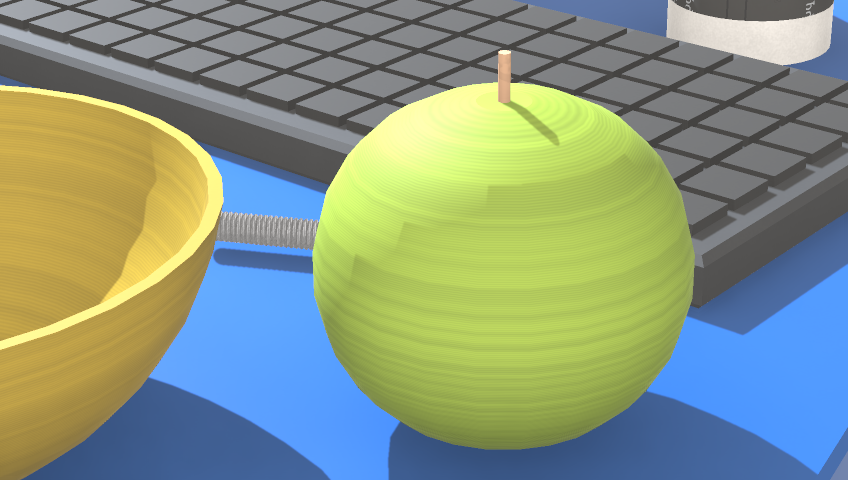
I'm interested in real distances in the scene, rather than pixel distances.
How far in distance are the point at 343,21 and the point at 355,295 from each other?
24.2 cm

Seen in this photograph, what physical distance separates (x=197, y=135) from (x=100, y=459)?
173 mm

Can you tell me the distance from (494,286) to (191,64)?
231mm

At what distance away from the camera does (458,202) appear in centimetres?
36.9

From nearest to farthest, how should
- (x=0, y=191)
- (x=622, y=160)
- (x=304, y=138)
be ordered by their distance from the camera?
1. (x=622, y=160)
2. (x=0, y=191)
3. (x=304, y=138)

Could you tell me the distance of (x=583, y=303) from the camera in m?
0.368

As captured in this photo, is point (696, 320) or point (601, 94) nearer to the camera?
point (696, 320)

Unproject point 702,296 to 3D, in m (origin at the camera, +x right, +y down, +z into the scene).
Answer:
(0.066, 0.013, 0.460)

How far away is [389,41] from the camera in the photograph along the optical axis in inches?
23.29

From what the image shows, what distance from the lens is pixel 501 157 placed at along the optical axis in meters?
0.373

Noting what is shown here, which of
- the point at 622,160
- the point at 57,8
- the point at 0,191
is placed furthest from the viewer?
the point at 57,8

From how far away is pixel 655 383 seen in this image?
0.432 meters

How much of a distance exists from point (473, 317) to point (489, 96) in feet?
0.163

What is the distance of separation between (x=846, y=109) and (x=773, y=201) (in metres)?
0.062

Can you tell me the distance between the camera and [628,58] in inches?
22.63

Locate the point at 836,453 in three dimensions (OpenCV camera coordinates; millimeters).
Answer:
(86, 44, 406)

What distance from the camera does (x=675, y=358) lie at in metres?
0.442

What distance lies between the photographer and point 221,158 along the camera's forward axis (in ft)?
1.812

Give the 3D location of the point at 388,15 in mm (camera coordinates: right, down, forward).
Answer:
(-11, -71, 615)

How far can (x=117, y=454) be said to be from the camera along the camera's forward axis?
406 mm

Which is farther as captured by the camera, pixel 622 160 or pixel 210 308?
pixel 210 308

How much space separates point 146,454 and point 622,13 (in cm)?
31.3

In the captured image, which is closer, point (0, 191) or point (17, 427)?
point (17, 427)
